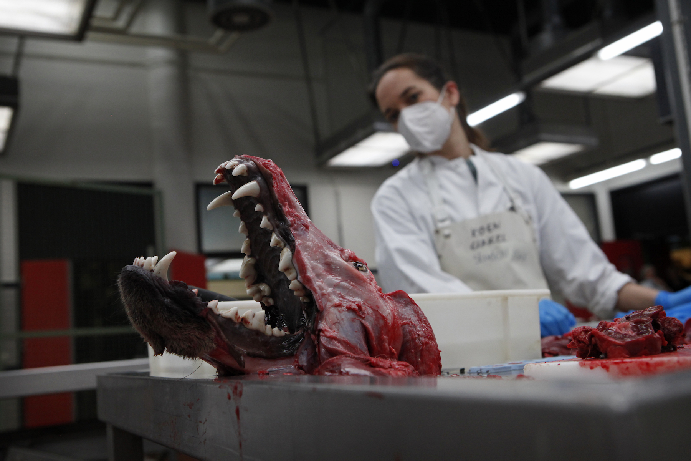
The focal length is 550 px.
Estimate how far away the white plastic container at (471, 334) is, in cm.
95.1
